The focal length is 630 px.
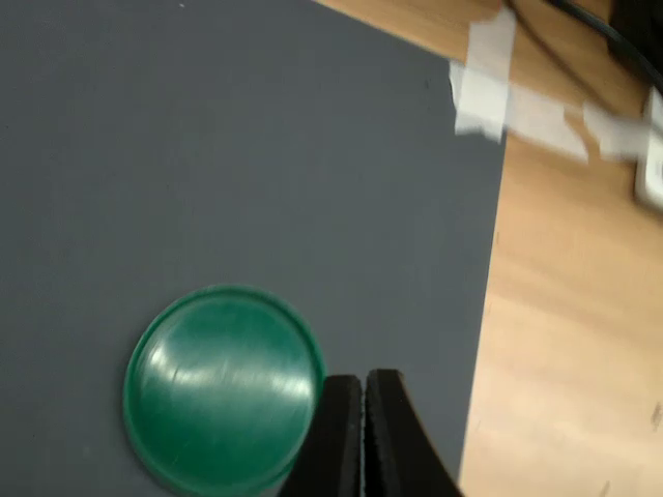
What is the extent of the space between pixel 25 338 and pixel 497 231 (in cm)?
23.9

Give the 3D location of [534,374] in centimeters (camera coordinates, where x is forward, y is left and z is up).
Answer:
(32.7, -10.4, -6.5)

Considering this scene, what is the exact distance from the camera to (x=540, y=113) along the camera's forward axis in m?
0.38

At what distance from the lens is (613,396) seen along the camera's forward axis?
13.25 inches

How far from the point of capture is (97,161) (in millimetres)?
294

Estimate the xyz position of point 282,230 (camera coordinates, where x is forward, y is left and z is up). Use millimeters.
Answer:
(310, 25, 9)

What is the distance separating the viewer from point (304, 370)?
0.29 meters

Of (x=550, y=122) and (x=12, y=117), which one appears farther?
(x=550, y=122)

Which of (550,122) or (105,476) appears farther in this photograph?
(550,122)

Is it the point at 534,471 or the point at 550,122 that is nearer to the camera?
the point at 534,471

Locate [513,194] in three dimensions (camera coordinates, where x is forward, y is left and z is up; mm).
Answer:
(359, -103, 31)

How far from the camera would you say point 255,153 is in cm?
31.9

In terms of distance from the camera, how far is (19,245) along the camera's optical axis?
0.892ft

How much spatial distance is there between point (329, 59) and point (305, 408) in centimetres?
19.0

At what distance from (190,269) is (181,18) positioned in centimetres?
13.7

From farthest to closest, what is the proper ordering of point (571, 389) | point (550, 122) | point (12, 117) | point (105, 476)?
point (550, 122), point (571, 389), point (12, 117), point (105, 476)

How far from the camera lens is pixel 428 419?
0.30 metres

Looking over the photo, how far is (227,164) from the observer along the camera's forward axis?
31.3 cm

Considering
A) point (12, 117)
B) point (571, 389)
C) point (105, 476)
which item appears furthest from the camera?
point (571, 389)

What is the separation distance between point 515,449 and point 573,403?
0.04m

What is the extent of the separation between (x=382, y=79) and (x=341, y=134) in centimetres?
4.6

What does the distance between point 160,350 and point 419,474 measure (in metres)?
0.17

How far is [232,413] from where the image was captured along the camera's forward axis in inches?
10.76
